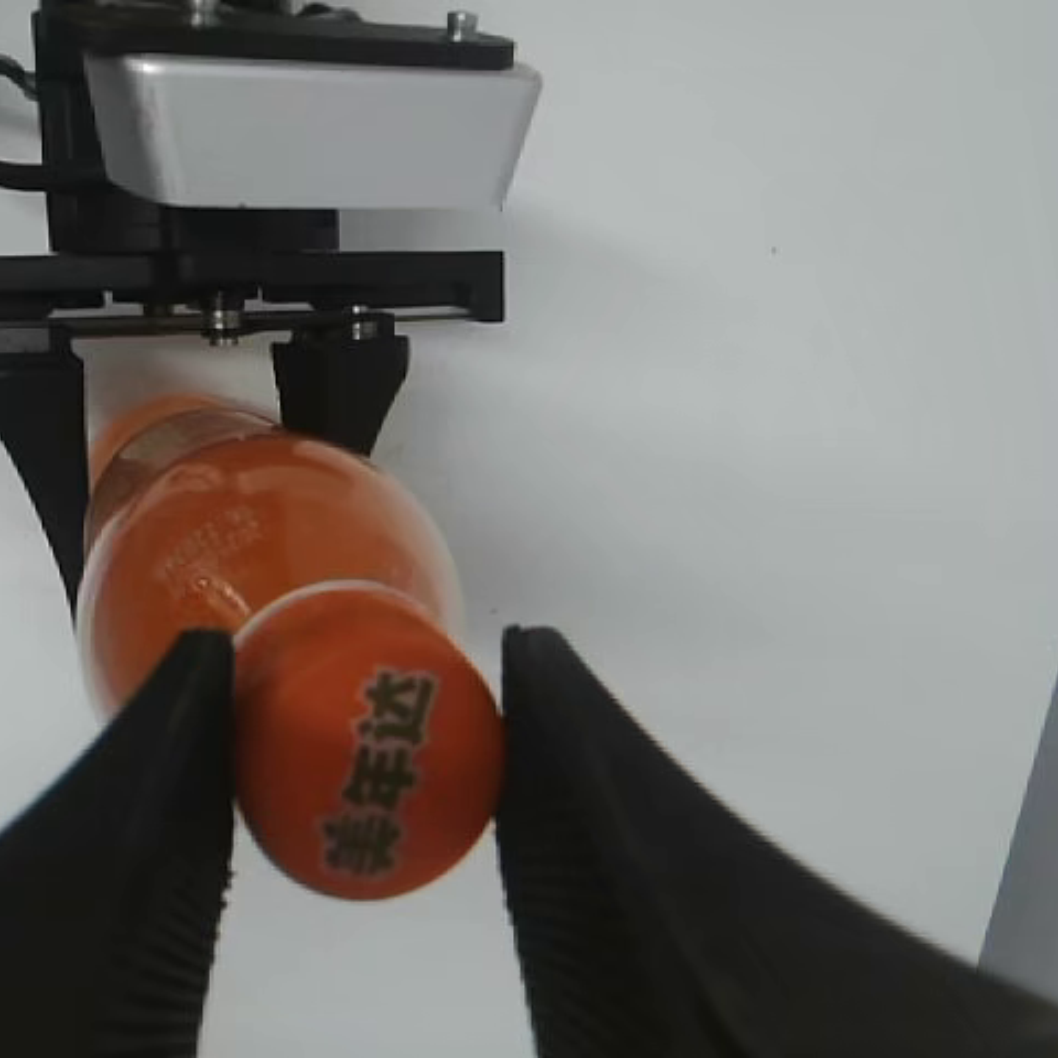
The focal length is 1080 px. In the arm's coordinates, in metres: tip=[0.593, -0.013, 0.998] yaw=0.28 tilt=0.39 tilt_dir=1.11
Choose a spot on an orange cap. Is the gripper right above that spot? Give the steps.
Orange cap: pixel (366, 761)
Spot straight below the gripper: (372, 715)
Offset right in the picture ≈ -0.003 m
Offset up in the picture ≈ -0.001 m
Picture right, in the arm's axes = (cos(yaw), sin(yaw)) = (cos(0.28), sin(0.28)) = (0.961, 0.276)
Picture up, in the arm's axes = (-sin(yaw), cos(yaw)) = (-0.276, 0.961)
Move = offset right × picture right + offset up × picture up = -0.003 × (0.961, 0.276) + (-0.001) × (-0.276, 0.961) = (-0.003, -0.002) m
Target = tip + move = (0.593, -0.013) + (-0.003, -0.002) = (0.590, -0.015) m
Length of the move = √((-0.003)² + (-0.002)²) = 0.004 m
Lined up (within 0.02 m)? 0.004 < 0.02, so yes
